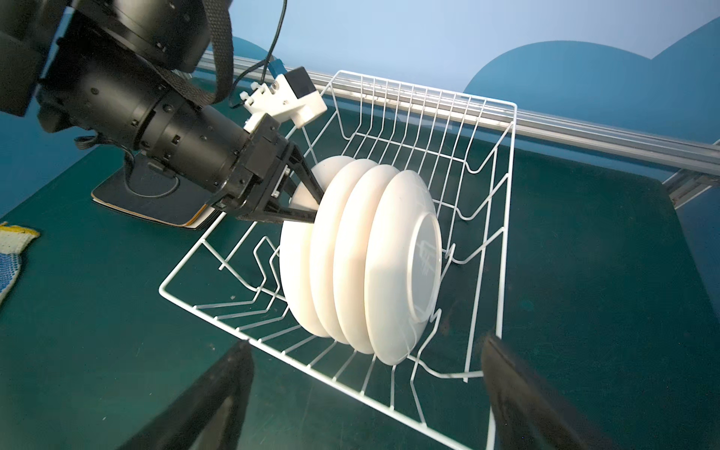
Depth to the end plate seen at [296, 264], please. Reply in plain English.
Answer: Its depth is about 224 mm.
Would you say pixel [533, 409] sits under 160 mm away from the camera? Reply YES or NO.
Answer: YES
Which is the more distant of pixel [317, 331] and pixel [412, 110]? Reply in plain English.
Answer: That would be pixel [412, 110].
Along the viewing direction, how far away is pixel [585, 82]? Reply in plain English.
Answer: Around 425 mm.
